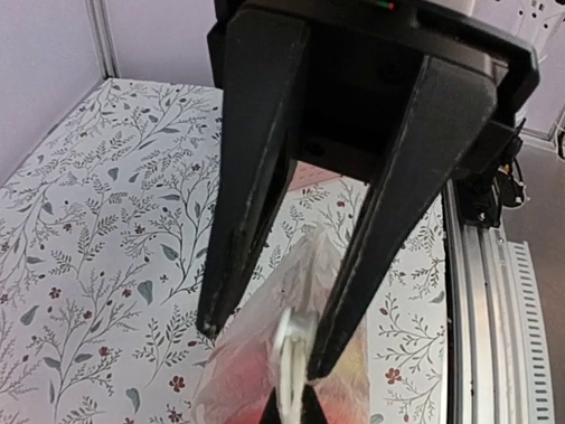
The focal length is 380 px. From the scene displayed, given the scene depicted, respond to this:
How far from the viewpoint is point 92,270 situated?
1.453 ft

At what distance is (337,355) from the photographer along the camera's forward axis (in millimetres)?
82

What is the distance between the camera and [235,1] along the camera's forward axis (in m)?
0.106

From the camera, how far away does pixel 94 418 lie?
32.3 cm

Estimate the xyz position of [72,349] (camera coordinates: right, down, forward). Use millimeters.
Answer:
(-239, 157, 370)

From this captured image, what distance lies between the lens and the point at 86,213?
504 millimetres

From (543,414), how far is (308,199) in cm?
42.2

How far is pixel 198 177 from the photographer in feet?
1.837

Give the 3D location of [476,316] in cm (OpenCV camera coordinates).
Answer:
(23.8, 13.0, 41.9)

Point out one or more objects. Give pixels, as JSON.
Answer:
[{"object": "zip strip", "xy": [292, 360]}]

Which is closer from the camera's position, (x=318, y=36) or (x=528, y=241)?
(x=318, y=36)

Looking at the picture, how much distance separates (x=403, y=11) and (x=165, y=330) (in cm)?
39.5

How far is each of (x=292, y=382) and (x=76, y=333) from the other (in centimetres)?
39.5

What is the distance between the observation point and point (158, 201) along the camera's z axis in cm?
52.3

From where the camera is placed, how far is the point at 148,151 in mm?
595

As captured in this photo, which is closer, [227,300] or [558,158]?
[227,300]

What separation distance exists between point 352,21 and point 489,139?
0.221ft

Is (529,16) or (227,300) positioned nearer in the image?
(227,300)
